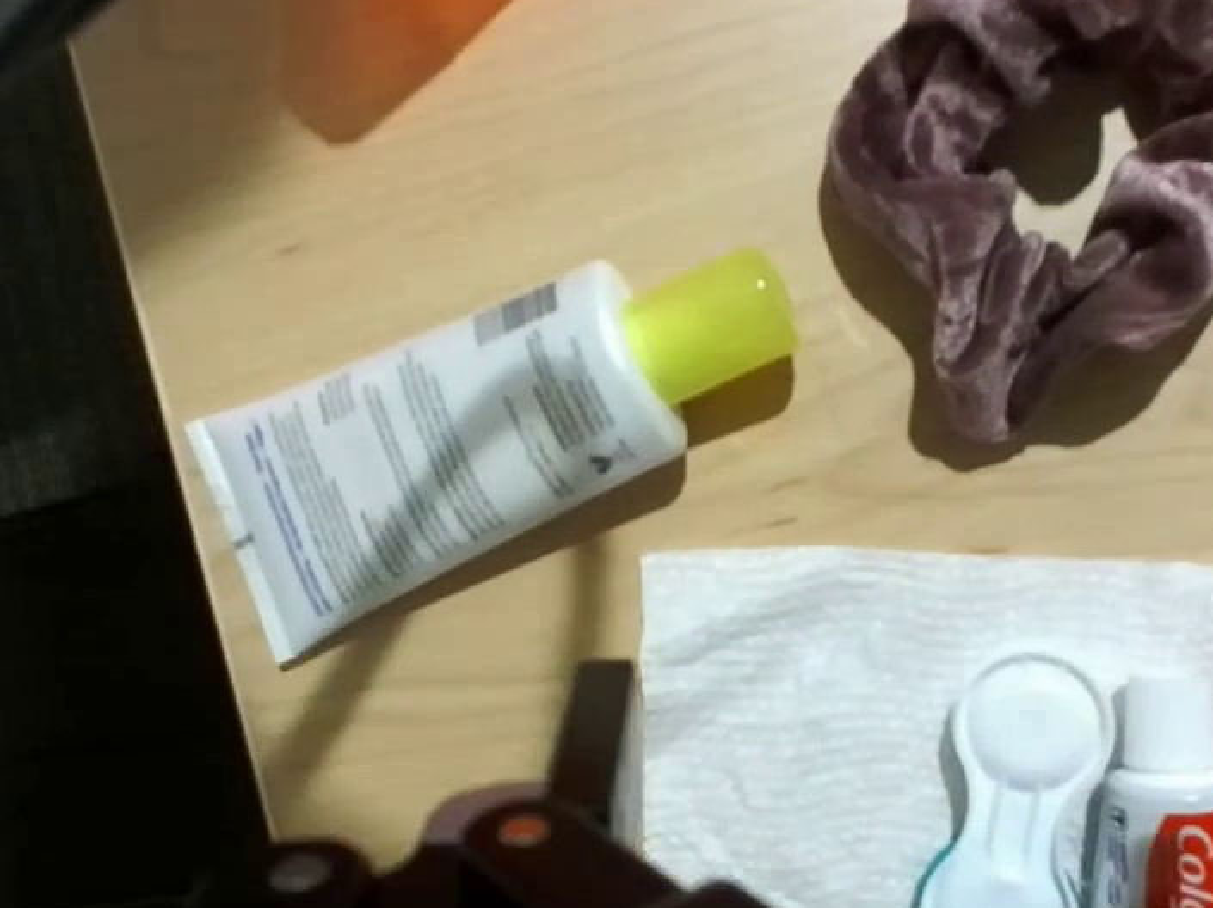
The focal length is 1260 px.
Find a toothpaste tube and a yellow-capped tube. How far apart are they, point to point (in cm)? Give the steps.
Toothpaste tube: pixel (1174, 877), depth ≈ 23.2 cm
Yellow-capped tube: pixel (451, 454), depth ≈ 24.0 cm
Difference in the image plane ≈ 15.6 cm
Depth difference = 24.0 − 23.2 = 0.8 cm
Total distance = √(difference in the image plane² + depth difference²) = √(15.6² + 0.8²) = 15.6 cm
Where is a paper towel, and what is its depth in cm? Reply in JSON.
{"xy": [788, 705], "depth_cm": 25.5}
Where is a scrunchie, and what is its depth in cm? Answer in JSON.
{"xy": [1210, 210], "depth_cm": 22.1}
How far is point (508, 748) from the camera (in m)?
0.262
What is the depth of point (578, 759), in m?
0.130
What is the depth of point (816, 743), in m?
0.255
